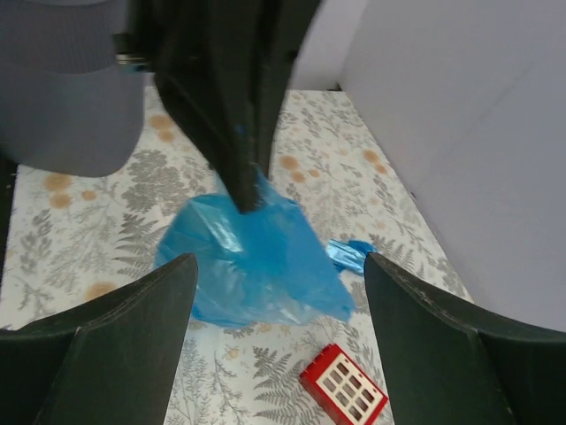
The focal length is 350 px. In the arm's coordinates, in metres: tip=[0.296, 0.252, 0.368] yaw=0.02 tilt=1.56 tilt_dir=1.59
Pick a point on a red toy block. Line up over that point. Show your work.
Red toy block: pixel (334, 381)
Going straight down, the gripper lands at: (211, 413)
Gap right in the picture ~ 0.147 m
Gap up in the picture ~ 0.039 m
Picture right, in the arm's axes = (cos(yaw), sin(yaw)) = (cos(0.02), sin(0.02)) = (1.000, 0.020)
Picture up, in the arm's axes = (-sin(yaw), cos(yaw)) = (-0.020, 1.000)
Move = gap right * picture right + gap up * picture up = 0.147 * (1.000, 0.020) + 0.039 * (-0.020, 1.000) = (0.146, 0.042) m
Target = tip + move = (0.296, 0.252) + (0.146, 0.042) = (0.442, 0.294) m
Length of the move = sqrt(0.146**2 + 0.042**2) = 0.152 m
Lined up already (within 0.02 m)? 0.152 >= 0.02, so no
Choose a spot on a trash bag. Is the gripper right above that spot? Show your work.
Trash bag: pixel (266, 270)
Going straight down, the gripper lands at: (211, 413)
Gap right in the picture ~ 0.002 m
Gap up in the picture ~ 0.023 m
Picture right, in the arm's axes = (cos(yaw), sin(yaw)) = (cos(0.02), sin(0.02)) = (1.000, 0.020)
Picture up, in the arm's axes = (-sin(yaw), cos(yaw)) = (-0.020, 1.000)
Move = gap right * picture right + gap up * picture up = 0.002 * (1.000, 0.020) + 0.023 * (-0.020, 1.000) = (0.002, 0.023) m
Target = tip + move = (0.296, 0.252) + (0.002, 0.023) = (0.298, 0.275) m
Length of the move = sqrt(0.002**2 + 0.023**2) = 0.023 m
Lined up (within 0.02 m)? 0.023 >= 0.02, so no
